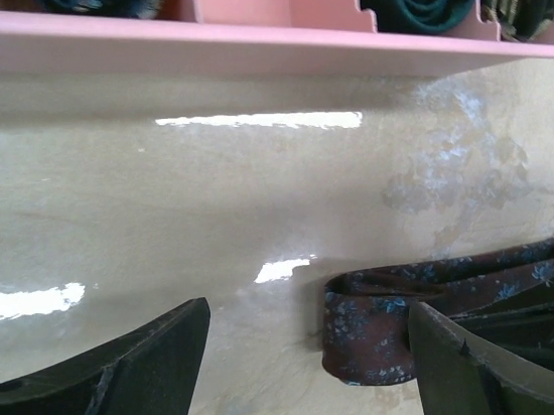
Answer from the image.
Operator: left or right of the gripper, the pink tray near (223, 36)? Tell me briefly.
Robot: Left for the pink tray near (223, 36).
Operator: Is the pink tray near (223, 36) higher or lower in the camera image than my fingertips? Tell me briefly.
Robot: In the camera image, the pink tray near (223, 36) appears higher than the fingertips.
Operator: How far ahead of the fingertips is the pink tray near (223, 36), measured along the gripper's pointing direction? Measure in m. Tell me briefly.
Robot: About 0.038 m.
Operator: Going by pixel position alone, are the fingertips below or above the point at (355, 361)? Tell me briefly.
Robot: The fingertips appear above the point at (355, 361) in the image.
